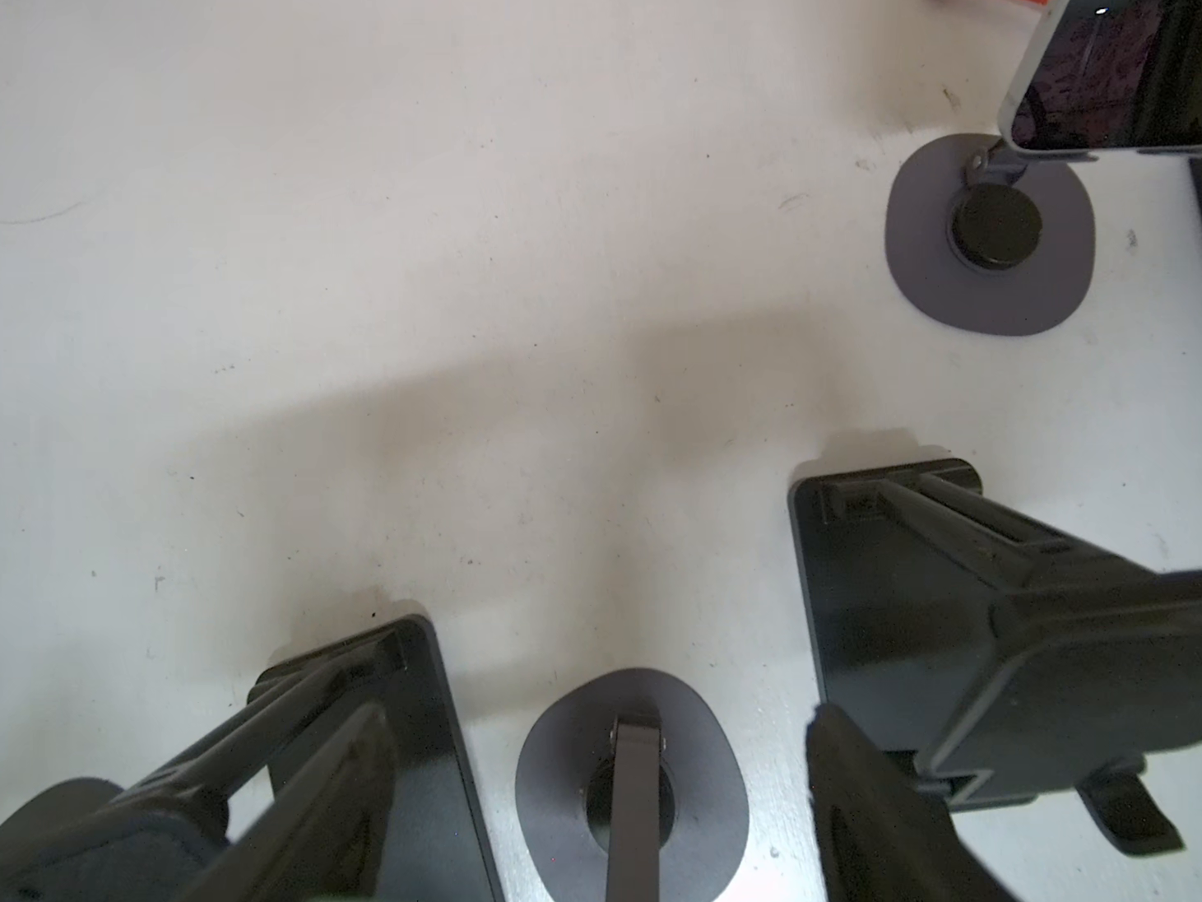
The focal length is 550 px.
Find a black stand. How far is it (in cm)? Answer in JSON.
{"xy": [1018, 659], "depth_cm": 9.7}
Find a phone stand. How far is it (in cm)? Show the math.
Pixel: (990, 214)
Opposite edges: (887, 219), (1094, 249)
Apparent size = √((1094 - 887)² + (249 - 219)²) = 209 px
Real size ≈ 8.3 cm
Depth = focal length × real size / apparent size = 550 × 8.3 / 209 = 21.8 cm
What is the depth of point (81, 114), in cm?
26.3
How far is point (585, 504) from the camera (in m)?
0.22
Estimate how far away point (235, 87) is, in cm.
26.1
